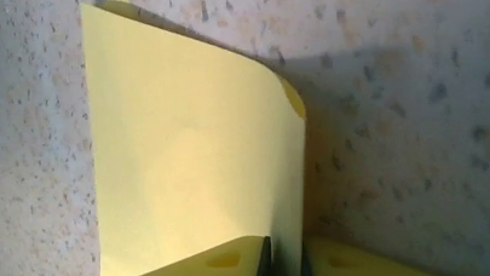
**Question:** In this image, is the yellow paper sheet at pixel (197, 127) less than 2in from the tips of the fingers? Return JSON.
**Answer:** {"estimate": true}

